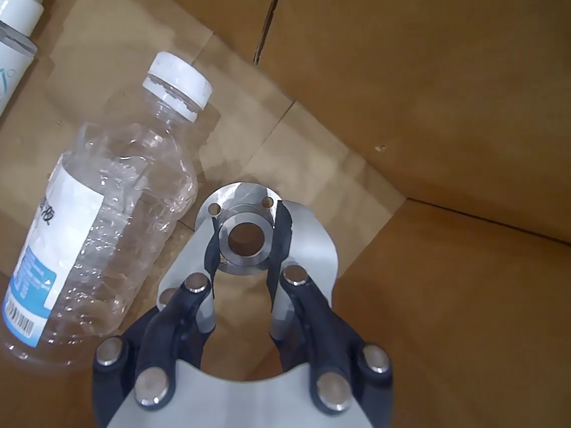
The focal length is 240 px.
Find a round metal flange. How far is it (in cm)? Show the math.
Location: (238, 203)
Endpoints: (226, 271), (243, 182)
Span in the image = sqrt((243 - 226)^2 + (271 - 182)^2) = 91 px
Physical span: about 5.1 cm
Depth = focal length * physical span / span in the image = 240 * 5.1 / 91 = 13.5 cm
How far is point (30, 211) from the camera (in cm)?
15.1
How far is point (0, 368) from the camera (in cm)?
12.4
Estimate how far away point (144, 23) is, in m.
0.125
